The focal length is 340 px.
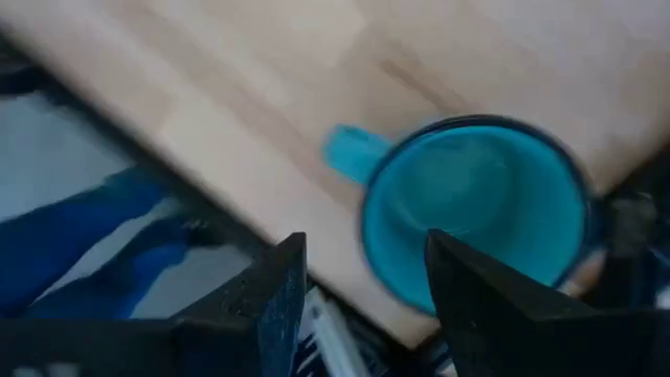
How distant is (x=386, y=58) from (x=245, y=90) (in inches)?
4.33

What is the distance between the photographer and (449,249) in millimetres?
88

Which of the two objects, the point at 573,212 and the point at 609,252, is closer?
the point at 573,212

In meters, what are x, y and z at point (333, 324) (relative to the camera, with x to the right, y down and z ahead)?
(-0.001, 0.115, 0.292)

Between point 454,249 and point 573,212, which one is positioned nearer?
point 454,249

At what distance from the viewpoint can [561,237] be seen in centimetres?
17.4

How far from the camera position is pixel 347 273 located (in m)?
0.296

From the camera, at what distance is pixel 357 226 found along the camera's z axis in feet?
0.924

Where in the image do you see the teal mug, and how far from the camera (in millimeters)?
[476,211], 252 millimeters

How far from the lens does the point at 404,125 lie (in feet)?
0.826

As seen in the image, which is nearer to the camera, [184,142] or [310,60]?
[310,60]

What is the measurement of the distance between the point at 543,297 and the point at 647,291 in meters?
0.179

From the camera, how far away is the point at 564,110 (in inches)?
9.11

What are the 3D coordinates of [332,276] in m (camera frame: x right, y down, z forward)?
(-0.002, 0.076, 0.299)

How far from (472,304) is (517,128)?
0.105m

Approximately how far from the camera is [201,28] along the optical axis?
0.255m

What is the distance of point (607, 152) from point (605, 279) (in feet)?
0.308

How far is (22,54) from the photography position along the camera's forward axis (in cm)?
28.2
